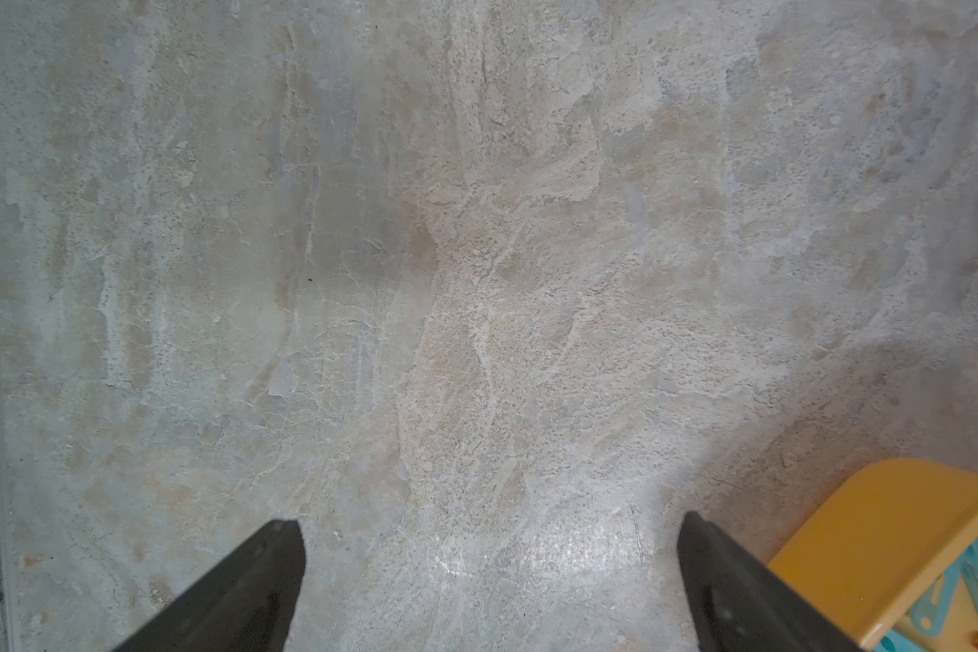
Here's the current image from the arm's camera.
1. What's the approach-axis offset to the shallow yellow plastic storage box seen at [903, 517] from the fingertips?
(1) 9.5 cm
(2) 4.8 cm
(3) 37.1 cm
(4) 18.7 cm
2
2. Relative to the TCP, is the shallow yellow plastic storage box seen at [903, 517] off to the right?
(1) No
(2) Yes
2
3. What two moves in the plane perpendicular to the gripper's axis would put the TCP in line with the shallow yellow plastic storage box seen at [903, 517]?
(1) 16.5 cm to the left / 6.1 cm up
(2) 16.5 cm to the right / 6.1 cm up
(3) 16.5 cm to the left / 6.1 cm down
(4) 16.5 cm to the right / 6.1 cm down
4
